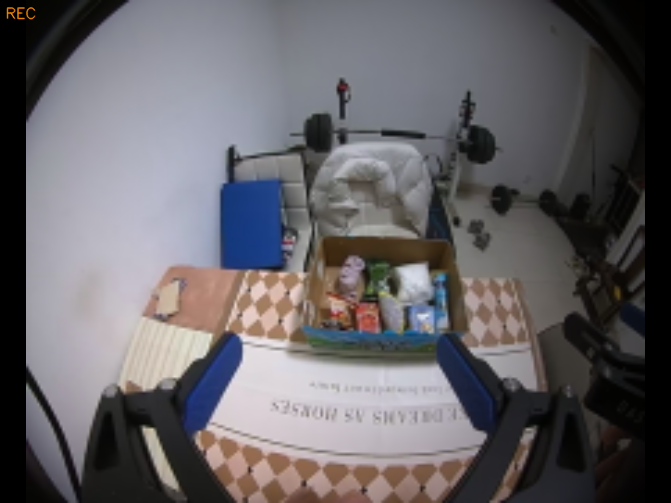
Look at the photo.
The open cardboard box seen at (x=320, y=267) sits 59.3 cm from the camera.
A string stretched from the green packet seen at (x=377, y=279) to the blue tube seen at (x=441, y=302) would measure 16.4 cm.
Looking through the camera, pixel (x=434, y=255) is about 59.2 cm away.
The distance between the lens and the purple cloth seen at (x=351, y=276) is 57.9 cm.
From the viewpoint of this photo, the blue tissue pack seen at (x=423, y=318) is 50.8 cm away.
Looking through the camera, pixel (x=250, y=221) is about 104.1 cm away.
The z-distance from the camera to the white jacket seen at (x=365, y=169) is 99.0 cm.
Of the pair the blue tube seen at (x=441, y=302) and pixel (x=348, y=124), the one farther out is pixel (x=348, y=124).
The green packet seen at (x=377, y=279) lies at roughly 57.0 cm from the camera.
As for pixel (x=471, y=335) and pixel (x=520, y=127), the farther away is pixel (x=520, y=127).
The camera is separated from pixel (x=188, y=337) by 53.5 cm.
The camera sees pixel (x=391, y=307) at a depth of 50.7 cm.
